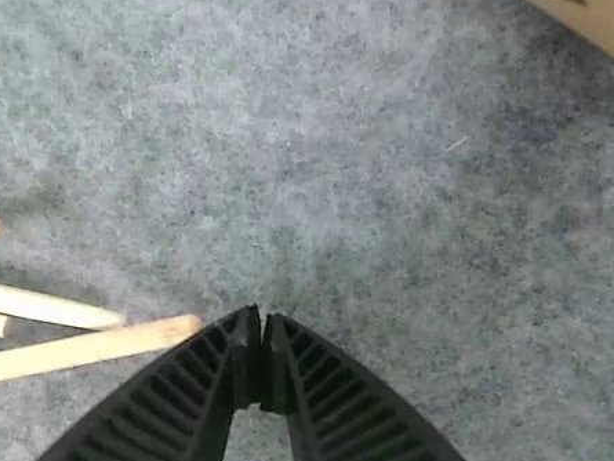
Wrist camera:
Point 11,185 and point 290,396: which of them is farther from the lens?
Point 11,185 is deeper.

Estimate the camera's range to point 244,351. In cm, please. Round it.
The camera is 11 cm from point 244,351.

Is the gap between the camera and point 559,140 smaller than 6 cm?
No.

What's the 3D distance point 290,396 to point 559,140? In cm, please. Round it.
Around 8 cm, point to point.

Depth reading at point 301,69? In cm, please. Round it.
Close to 14 cm.

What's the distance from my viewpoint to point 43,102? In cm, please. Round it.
14 cm, roughly.

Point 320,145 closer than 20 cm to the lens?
Yes.

